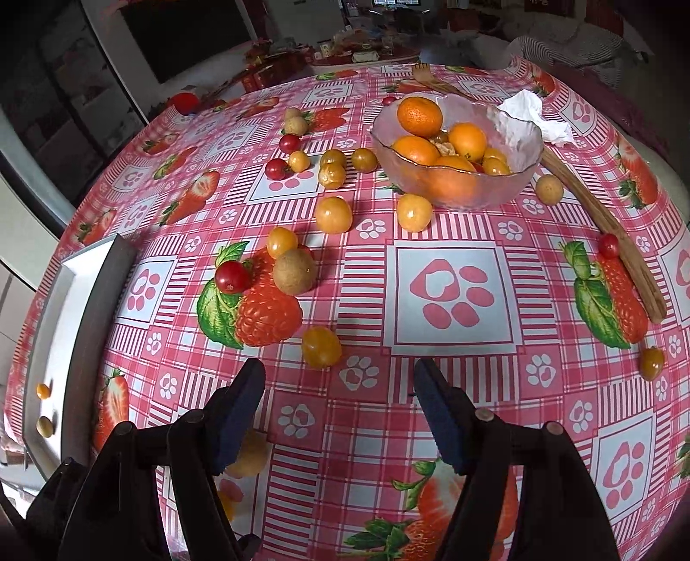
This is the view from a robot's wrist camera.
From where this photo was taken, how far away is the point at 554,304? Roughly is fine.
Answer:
118 mm
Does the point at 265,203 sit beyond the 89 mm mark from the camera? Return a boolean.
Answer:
true
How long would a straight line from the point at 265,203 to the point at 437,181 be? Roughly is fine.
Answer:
144 mm
